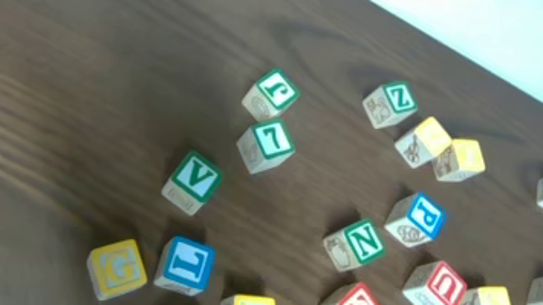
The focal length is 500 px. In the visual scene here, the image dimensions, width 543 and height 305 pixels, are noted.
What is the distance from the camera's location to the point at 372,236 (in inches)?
15.51

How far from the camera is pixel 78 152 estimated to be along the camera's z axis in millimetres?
351

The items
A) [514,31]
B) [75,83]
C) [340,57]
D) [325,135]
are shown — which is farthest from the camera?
[514,31]

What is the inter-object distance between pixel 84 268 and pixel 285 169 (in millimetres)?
182

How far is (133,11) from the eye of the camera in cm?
42.0

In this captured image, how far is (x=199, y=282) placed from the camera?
321mm

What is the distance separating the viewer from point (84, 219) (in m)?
0.334

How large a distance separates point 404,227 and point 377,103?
0.116m

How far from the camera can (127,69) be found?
0.396 metres

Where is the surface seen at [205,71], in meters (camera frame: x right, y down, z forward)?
(-0.057, -0.069, 0.427)

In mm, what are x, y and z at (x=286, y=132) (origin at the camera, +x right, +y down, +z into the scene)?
(11, -15, 401)

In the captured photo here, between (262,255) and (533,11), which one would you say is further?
(533,11)

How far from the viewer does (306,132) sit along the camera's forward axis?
1.465 ft

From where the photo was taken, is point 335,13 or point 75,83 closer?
point 75,83

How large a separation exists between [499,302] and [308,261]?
0.523ft

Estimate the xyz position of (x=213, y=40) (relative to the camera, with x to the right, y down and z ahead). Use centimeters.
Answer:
(-5.3, -9.8, 44.3)

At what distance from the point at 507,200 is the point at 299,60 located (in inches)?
9.65

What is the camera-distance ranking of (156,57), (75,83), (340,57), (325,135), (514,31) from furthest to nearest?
(514,31)
(340,57)
(325,135)
(156,57)
(75,83)

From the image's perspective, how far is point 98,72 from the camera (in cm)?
38.4

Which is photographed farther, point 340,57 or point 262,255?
point 340,57

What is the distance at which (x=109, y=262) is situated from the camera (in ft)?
0.989

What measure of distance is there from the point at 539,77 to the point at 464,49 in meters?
0.084

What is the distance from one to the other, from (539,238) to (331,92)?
0.815 ft
